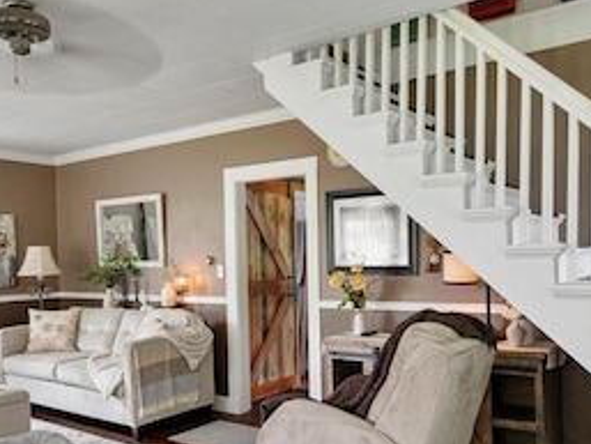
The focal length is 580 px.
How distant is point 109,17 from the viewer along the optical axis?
3.08 metres

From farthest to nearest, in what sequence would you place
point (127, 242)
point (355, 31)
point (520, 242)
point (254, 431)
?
point (127, 242) > point (254, 431) > point (355, 31) > point (520, 242)

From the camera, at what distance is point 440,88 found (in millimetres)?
3059

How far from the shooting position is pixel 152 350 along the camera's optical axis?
4.46 meters

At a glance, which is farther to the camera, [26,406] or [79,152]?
[79,152]

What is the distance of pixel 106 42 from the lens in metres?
3.40

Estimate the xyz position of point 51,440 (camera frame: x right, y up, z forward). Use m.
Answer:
(-1.60, -1.44, 3.64)

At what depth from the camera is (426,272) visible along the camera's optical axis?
418 cm

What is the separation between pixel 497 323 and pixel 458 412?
1.31 m

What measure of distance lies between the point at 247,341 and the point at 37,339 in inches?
80.2

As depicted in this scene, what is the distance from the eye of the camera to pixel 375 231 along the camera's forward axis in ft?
14.4

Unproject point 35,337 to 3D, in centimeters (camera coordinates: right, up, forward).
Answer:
(-251, -112, 542)

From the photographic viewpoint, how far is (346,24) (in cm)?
327

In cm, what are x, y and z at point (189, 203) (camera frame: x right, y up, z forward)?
(-102, 15, 555)

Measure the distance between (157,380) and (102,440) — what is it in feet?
1.97

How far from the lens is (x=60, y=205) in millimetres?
6735

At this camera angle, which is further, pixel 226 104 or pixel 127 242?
pixel 127 242

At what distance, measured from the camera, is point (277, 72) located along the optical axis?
3.66 meters

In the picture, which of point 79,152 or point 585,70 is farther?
point 79,152

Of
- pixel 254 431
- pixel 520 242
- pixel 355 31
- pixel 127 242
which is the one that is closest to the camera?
pixel 520 242

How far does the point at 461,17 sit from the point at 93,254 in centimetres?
470

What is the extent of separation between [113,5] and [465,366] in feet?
7.97

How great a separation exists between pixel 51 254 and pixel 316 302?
3.39 m
